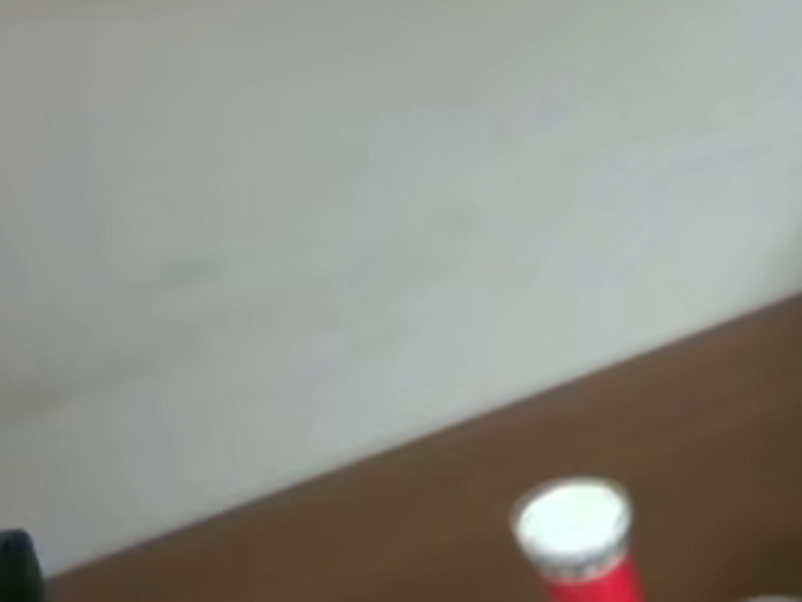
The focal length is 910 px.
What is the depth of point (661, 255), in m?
0.687
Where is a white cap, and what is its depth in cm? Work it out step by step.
Position in the image: (575, 516)
Endpoints: (517, 534), (629, 512)
Span in pixels = √((629 − 517)² + (534 − 512)²) = 114 px
Physical span ≈ 3.5 cm
Distance from the camera = focal length × physical span ÷ span in pixels = 910 × 3.5 ÷ 114 = 27.9 cm
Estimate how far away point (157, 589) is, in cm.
56.5
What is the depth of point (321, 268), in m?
0.623
